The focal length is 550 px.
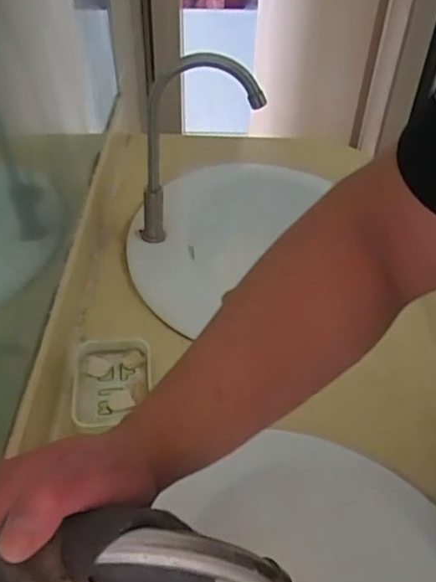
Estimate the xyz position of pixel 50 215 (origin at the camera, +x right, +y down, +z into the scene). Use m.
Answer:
(-0.297, -0.133, 0.960)

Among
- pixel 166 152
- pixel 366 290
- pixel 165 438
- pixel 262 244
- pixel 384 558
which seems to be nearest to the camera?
pixel 165 438

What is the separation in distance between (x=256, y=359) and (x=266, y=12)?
5.739 ft

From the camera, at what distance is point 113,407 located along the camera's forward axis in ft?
2.18

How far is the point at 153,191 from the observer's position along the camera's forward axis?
84.4cm

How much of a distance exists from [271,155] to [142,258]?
1.989ft

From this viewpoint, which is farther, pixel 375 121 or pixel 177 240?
pixel 375 121

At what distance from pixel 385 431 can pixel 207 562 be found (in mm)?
465

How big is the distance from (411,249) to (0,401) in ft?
1.81

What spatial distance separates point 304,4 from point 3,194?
1.37 meters

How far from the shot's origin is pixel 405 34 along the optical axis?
139.0 centimetres

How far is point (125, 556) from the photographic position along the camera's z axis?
0.26m

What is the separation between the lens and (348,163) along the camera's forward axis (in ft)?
5.11

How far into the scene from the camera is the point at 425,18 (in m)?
1.34

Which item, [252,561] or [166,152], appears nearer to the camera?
[252,561]

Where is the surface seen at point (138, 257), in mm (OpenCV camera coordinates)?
(-131, -55, 894)

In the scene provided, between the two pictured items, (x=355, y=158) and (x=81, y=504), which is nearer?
(x=81, y=504)

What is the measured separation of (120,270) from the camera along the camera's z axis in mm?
903

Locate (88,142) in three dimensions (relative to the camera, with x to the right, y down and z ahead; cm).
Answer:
(-31.6, -36.1, 132.4)

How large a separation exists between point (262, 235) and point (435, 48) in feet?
2.35

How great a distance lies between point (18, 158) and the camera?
4.132ft

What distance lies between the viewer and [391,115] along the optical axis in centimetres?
153.6

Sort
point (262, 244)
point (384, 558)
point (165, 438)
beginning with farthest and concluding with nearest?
point (262, 244), point (384, 558), point (165, 438)
